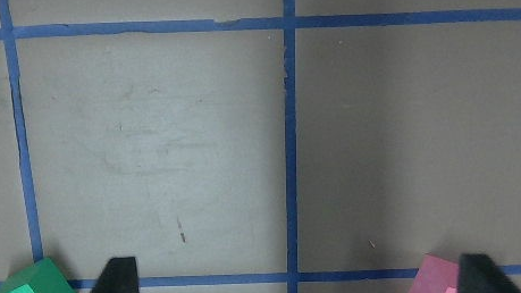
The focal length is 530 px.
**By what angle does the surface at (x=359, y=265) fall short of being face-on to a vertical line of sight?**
0°

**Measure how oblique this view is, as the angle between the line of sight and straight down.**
15°

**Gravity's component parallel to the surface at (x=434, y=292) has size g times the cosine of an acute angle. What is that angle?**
0°

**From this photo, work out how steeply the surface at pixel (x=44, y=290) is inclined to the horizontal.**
85°

